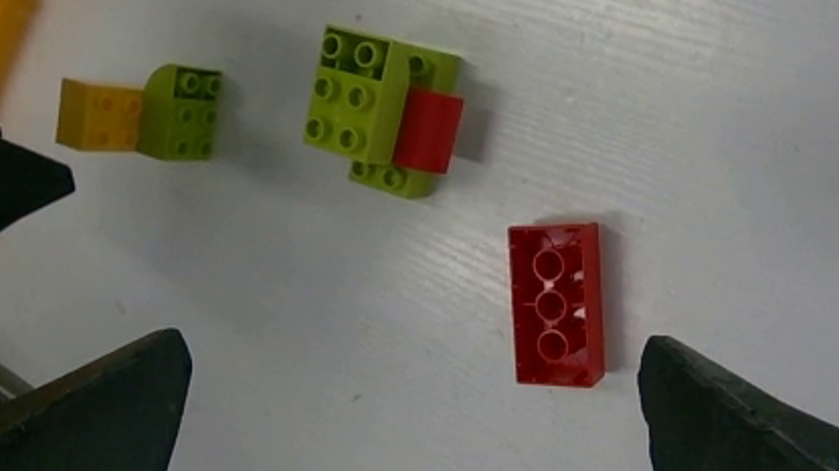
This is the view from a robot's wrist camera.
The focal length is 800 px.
If a plan requires the yellow lego at (96, 114) to be right of the gripper in the camera view, is that requirement met? -> no
From the camera, which is not to the left of the other, the yellow lego at (96, 114) or the red lego at (558, 338)? -> the red lego
If the red lego at (558, 338) swapped spots with whatever lies at the centre of the frame, would the red lego at (558, 338) head left or right? -> left
